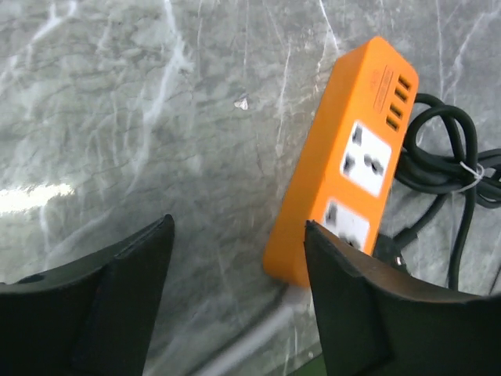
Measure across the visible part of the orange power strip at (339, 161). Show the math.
Physical size ~ 5.6 cm
Edge pixels: (303, 148), (391, 181)
Apparent size = sqrt((391 - 303)**2 + (181 - 148)**2) = 94 px
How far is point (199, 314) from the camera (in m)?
0.159
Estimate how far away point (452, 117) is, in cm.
21.1
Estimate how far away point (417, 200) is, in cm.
24.4
